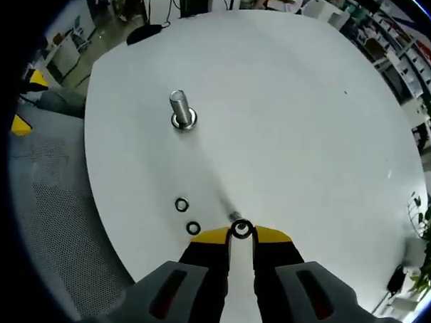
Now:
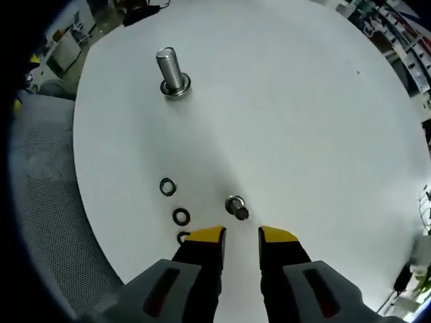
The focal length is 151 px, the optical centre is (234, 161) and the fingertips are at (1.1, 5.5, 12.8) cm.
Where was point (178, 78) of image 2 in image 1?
[187, 115]
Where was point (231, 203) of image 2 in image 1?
[234, 215]
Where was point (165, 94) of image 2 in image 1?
[176, 128]
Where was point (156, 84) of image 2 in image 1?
[165, 116]
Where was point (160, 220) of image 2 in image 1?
[175, 232]
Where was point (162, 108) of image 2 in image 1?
[173, 138]
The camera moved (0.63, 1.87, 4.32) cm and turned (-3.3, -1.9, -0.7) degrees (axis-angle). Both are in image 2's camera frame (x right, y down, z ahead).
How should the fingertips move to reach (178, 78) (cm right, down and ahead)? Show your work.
Match in image 1: (187, 115)
Lens distortion: too large to triangulate
Depth ≈ 13.9 cm
Right of the camera ≈ -6.2 cm
Down from the camera ≈ -9.1 cm
Offset = (right, down, depth) − fingertips = (-6.2, -9.1, 13.9) − (1.1, 5.5, 12.8) = (-7.3, -14.6, 1.1) cm
Is that point where the fingertips would close? no
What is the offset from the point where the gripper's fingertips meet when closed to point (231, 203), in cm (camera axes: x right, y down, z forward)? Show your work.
Match in image 1: (234, 215)
Lens distortion: small
Corrected for the turn = (234, 215) rotated by (3.3, 1.9, 0.7) degrees = (238, 205)
Parallax in x = 238 − 231 = 7 px, too small to triangulate
Depth ≈ 14.8 cm
Right of the camera = (x − centre x) × depth / focal length = (231 − 234) × 14.8 / 151 = -0.3 cm
Down from the camera = (y − centre y) × depth / focal length = (203 − 161) × 14.8 / 151 = 4.1 cm
Offset = (right, down, depth) − fingertips = (-0.3, 4.1, 14.8) − (1.1, 5.5, 12.8) = (-1.4, -1.4, 2.0) cm
Is that point where the fingertips would close? no
